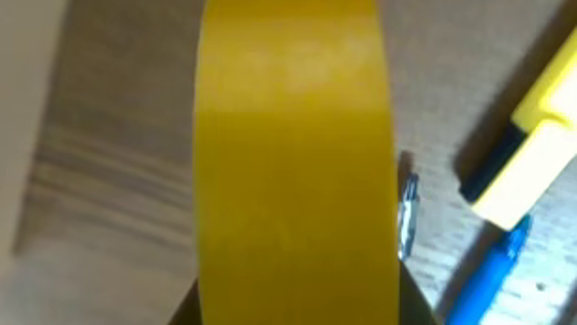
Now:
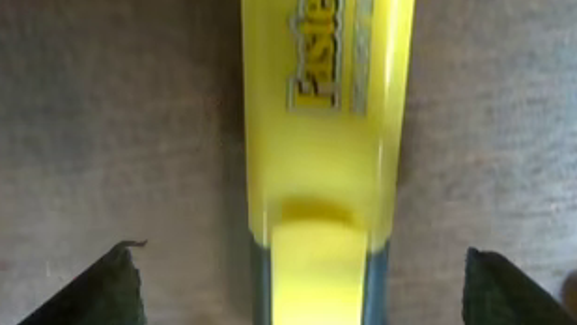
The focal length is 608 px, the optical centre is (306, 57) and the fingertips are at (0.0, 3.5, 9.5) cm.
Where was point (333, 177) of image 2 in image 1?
out of view
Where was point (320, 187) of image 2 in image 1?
[571, 112]
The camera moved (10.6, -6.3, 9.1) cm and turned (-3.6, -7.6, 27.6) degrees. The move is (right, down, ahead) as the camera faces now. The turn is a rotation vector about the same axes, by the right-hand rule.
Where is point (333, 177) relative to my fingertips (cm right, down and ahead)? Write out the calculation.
In image 1: out of view, so can't triangulate
Estimated depth ≈ 9.4 cm
Right of the camera = (x - centre x) × depth / focal length = (333 - 306) × 9.4 / 608 = 0.4 cm
Down from the camera = (y - centre y) × depth / focal length = (177 - 57) × 9.4 / 608 = 1.9 cm
From the fingertips = (right, down, depth) - fingertips = (0.4, 1.9, 9.4) - (0.0, 3.5, 9.5) = (0.4, -1.6, -0.1) cm
Is that point where the fingertips would close? maybe
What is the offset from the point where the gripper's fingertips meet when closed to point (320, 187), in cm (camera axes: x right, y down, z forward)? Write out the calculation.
In image 1: (571, 112)
Lens distortion: small
Corrected for the turn = (571, 112) rotated by (3.6, 7.6, -27.6) degrees = (657, -81)
Disparity in x = 657 - 320 = 337 px
Pixels from centre = 657 - 306 = 351 px
Depth = (focal length × move right - pixels from centre × move ahead) / disparity = (608 × 10.6 - 351 × 9.1) / 337 = (6444.8 - 3194.1) / 337 = 3250.7 / 337 = 9.6 cm
Right of the camera = (x - centre x) × depth / focal length = (320 - 306) × 9.6 / 608 = 0.2 cm
Down from the camera = (y - centre y) × depth / focal length = (187 - 57) × 9.6 / 608 = 2.1 cm
From the fingertips = (right, down, depth) - fingertips = (0.2, 2.1, 9.6) - (0.0, 3.5, 9.5) = (0.2, -1.4, 0.1) cm
Is that point where the fingertips would close? maybe
